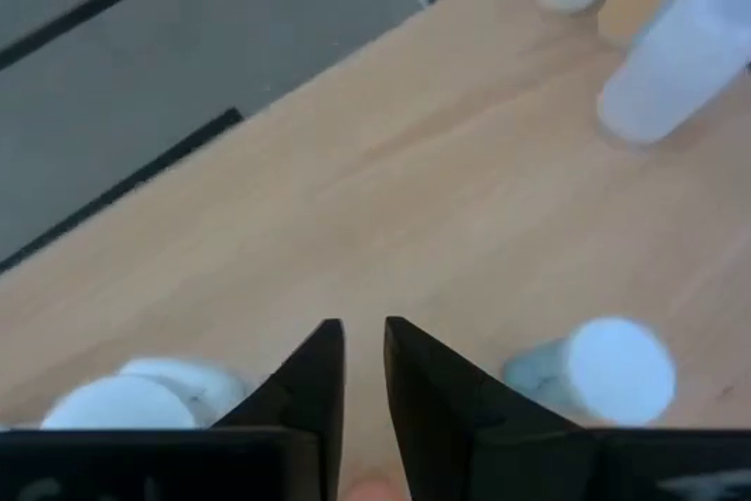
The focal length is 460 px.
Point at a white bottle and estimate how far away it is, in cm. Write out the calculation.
Position in the image: (703, 40)
Opposite edges: (652, 26), (715, 94)
Apparent size = sqrt((715 - 652)^2 + (94 - 26)^2) = 93 px
Real size ≈ 3.3 cm
Depth = focal length * real size / apparent size = 460 * 3.3 / 93 = 16.3 cm
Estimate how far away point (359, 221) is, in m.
0.190
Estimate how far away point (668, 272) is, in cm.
17.6
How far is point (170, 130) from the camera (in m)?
1.245
